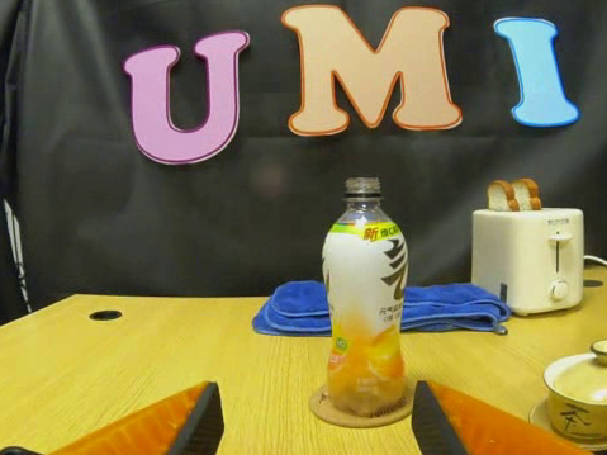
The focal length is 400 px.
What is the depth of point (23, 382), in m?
0.301
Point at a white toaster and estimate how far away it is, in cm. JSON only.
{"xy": [526, 240], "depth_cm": 48.4}
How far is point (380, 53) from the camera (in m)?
0.756
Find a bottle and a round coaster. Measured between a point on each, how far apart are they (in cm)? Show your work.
Bottle: at (363, 252), depth ≈ 25.6 cm
Round coaster: at (323, 408), depth ≈ 29.3 cm
Difference across the image ≈ 15.3 cm
Depth difference = 29.3 - 25.6 = 3.7 cm
Distance = sqrt(difference across the image^2 + depth difference^2) = sqrt(15.3^2 + 3.7^2) = 15.7 cm
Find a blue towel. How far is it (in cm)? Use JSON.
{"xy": [447, 307], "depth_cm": 49.8}
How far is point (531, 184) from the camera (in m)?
0.577
